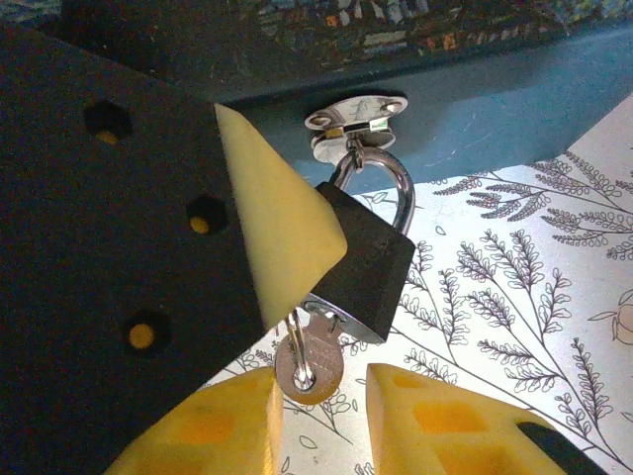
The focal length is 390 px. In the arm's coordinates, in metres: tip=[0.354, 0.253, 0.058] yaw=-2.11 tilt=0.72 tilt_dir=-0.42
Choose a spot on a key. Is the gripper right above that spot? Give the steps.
Key: pixel (309, 369)
Going straight down, the gripper lands at: (324, 384)
Error right in the picture ≈ -0.002 m
Error up in the picture ≈ 0.005 m
Picture right, in the arm's axes = (cos(yaw), sin(yaw)) = (cos(-2.11), sin(-2.11)) = (-0.513, -0.858)
Picture up, in the arm's axes = (-sin(yaw), cos(yaw)) = (0.858, -0.513)
Move = error right × picture right + error up × picture up = -0.002 × (-0.513, -0.858) + 0.005 × (0.858, -0.513) = (0.005, -0.001) m
Target = tip + move = (0.354, 0.253) + (0.005, -0.001) = (0.359, 0.252) m
Length of the move = √(0.005² + (-0.001)²) = 0.005 m
Lined up (within 0.02 m)? 0.005 < 0.02, so yes
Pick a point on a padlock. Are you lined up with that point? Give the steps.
Padlock: pixel (366, 272)
Going straight down, the gripper lands at: (324, 384)
Error right in the picture ≈ 0.012 m
Error up in the picture ≈ 0.026 m
Picture right, in the arm's axes = (cos(yaw), sin(yaw)) = (cos(-2.11), sin(-2.11)) = (-0.513, -0.858)
Picture up, in the arm's axes = (-sin(yaw), cos(yaw)) = (0.858, -0.513)
Move = error right × picture right + error up × picture up = 0.012 × (-0.513, -0.858) + 0.026 × (0.858, -0.513) = (0.016, -0.024) m
Target = tip + move = (0.354, 0.253) + (0.016, -0.024) = (0.370, 0.229) m
Length of the move = √(0.016² + (-0.024)²) = 0.029 m
Lined up (within 0.02 m)? 0.029 ≥ 0.02, so no
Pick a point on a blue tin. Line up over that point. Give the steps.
Blue tin: pixel (514, 110)
Going straight down, the gripper lands at: (324, 384)
Error right in the picture ≈ 0.053 m
Error up in the picture ≈ 0.069 m
Picture right, in the arm's axes = (cos(yaw), sin(yaw)) = (cos(-2.11), sin(-2.11)) = (-0.513, -0.858)
Picture up, in the arm's axes = (-sin(yaw), cos(yaw)) = (0.858, -0.513)
Move = error right × picture right + error up × picture up = 0.053 × (-0.513, -0.858) + 0.069 × (0.858, -0.513) = (0.032, -0.081) m
Target = tip + move = (0.354, 0.253) + (0.032, -0.081) = (0.386, 0.172) m
Length of the move = √(0.032² + (-0.081)²) = 0.087 m
Already lined up (within 0.02 m)? 0.087 ≥ 0.02, so no
